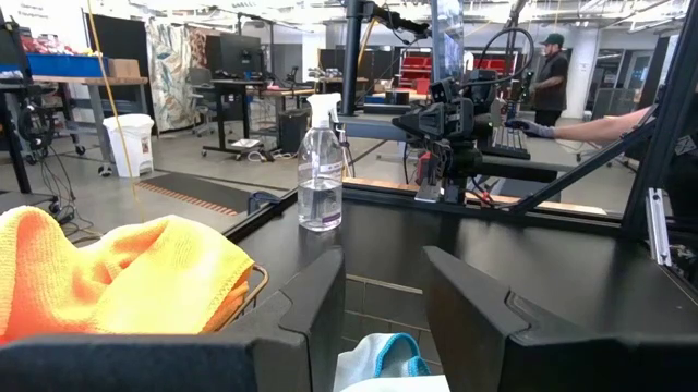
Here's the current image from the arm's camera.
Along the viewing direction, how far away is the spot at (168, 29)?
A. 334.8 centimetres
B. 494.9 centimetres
B
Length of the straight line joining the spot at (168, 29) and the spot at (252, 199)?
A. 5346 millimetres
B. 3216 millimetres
A
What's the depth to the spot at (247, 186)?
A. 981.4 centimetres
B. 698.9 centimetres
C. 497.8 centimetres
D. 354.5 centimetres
D
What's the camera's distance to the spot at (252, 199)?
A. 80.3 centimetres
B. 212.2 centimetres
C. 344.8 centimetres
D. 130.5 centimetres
A
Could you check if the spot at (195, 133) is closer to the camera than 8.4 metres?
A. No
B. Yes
B
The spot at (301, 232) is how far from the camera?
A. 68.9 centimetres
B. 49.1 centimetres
A
